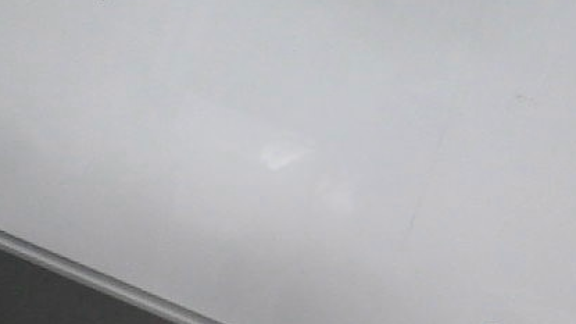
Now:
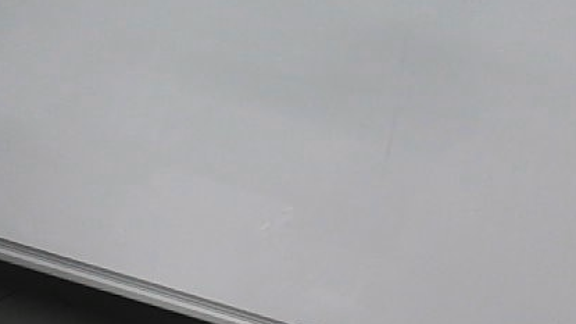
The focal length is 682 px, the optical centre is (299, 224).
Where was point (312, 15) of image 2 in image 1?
[349, 91]
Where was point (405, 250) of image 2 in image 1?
[415, 313]
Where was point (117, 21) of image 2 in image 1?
[143, 63]
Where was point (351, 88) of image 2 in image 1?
[381, 164]
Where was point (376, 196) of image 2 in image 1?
[393, 263]
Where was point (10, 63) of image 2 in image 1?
[30, 84]
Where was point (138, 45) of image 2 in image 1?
[163, 88]
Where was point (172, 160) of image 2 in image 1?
[191, 198]
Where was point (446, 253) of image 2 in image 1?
[455, 322]
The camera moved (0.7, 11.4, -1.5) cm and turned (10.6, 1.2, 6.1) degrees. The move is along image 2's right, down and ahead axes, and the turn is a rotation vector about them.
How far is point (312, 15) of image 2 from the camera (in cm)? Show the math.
Same point in image 1: (349, 91)
Lens distortion: small
With the camera's turn undone = (349, 91) rotated by (-10.6, -1.2, -6.1) degrees = (326, 215)
Disparity in y = 215 - 15 = 200 px
Pixels from centre = 215 - 224 = -9 px
Depth = (focal length * move down - pixels from centre * move ahead) / disparity = (682 * 11.4 - (-9) * (-1.5)) / 200 = (7774.8 - 13.5) / 200 = 7761.3 / 200 = 38.8 cm
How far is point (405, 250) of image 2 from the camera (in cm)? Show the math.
Same point in image 1: (415, 313)
Lens distortion: small
With the camera's turn undone = (415, 313) rotated by (-10.6, -1.2, -6.1) degrees = (421, 432)
Disparity in y = 432 - 250 = 182 px
Pixels from centre = 432 - 224 = 208 px
Depth = (focal length * move down - pixels from centre * move ahead) / disparity = (682 * 11.4 - 208 * (-1.5)) / 182 = (7774.8 - (-312)) / 182 = 8086.8 / 182 = 44.4 cm
